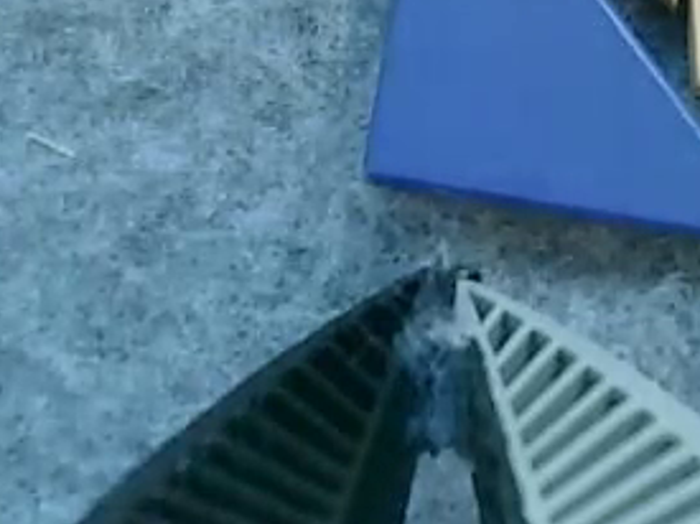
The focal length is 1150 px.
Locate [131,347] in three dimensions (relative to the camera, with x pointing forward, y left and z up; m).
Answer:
(0.140, 0.025, -0.010)

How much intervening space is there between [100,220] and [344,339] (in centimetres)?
3.9

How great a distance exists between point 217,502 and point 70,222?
0.06m

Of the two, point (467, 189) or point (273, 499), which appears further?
point (467, 189)

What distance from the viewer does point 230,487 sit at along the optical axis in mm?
98

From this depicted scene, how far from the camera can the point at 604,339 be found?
0.13 metres

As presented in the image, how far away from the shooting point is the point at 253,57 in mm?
137

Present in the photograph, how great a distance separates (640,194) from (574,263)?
0.01m

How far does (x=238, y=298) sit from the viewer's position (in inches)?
5.42

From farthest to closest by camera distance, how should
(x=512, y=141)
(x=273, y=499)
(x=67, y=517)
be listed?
(x=67, y=517) → (x=512, y=141) → (x=273, y=499)

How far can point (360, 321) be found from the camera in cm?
11.9

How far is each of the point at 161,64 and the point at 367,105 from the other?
0.083 feet

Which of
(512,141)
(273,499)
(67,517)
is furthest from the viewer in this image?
(67,517)

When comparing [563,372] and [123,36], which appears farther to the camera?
[123,36]

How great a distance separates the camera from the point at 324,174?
0.444 ft

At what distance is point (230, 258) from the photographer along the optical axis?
138 mm

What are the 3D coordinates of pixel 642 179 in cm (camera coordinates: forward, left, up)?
(11.9, -3.1, 0.9)

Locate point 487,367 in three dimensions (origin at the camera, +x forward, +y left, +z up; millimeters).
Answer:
(108, -13, -10)

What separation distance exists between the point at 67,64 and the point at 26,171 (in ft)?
0.04

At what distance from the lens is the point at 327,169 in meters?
0.14

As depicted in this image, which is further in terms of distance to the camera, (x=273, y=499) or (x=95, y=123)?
(x=95, y=123)

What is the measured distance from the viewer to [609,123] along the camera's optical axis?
11.9cm
